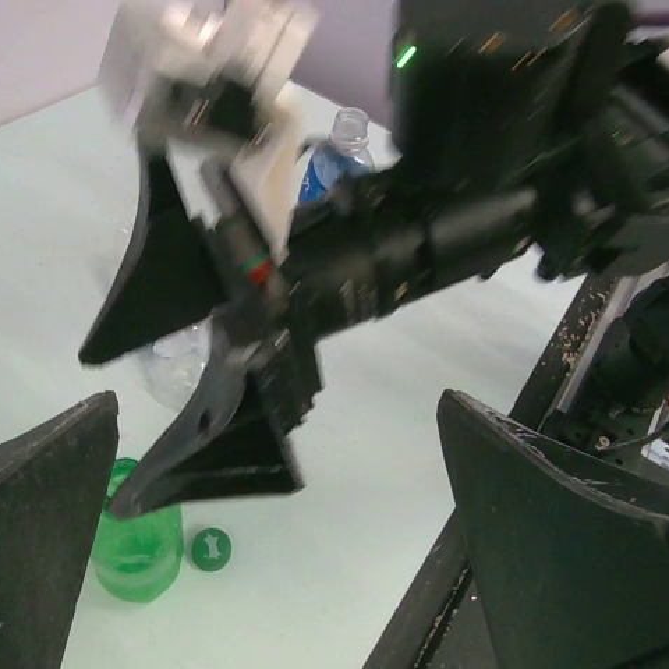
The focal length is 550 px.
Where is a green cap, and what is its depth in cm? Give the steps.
Location: (211, 547)
Endpoints: (211, 528), (211, 570)
Apparent size = 570 - 528 = 42 px
True size ~ 3.0 cm
Depth = focal length * true size / apparent size = 550 * 3.0 / 42 = 39.3 cm
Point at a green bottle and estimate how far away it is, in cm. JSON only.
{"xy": [135, 554], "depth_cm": 30.4}
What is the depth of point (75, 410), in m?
0.128
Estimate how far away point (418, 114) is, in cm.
17.4
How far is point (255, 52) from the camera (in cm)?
14.3
